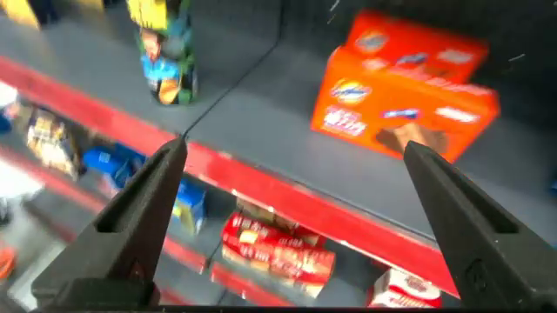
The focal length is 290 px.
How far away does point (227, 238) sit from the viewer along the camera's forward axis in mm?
591

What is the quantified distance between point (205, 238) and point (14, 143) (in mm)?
619

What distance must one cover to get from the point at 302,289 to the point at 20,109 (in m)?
0.802

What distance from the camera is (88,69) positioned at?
15.98 inches

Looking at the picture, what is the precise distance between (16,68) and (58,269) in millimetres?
486

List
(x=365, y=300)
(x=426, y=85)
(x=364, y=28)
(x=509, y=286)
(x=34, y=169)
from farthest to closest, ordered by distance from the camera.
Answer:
(x=34, y=169) → (x=365, y=300) → (x=364, y=28) → (x=426, y=85) → (x=509, y=286)

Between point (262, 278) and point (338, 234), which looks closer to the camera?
point (338, 234)

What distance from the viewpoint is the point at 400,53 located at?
39.6cm

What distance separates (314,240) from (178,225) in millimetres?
330

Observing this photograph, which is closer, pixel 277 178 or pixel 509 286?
pixel 509 286

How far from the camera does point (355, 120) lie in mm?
338

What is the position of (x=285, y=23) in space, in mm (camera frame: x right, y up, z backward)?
(15, 230, -486)

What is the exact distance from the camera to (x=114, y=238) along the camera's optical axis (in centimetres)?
7.3

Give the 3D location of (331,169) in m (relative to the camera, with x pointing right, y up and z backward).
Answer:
(0.063, -0.014, -0.331)

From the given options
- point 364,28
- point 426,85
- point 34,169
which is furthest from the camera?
point 34,169

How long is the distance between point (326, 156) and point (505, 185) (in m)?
0.224

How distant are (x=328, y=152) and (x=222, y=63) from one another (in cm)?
23.5

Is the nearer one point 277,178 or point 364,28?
point 277,178

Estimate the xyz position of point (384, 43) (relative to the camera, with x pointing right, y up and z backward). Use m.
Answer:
(0.151, 0.160, -0.396)

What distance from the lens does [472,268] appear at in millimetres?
80

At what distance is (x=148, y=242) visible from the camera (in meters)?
0.086

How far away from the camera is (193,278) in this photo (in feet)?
2.931

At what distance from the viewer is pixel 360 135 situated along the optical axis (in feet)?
1.149
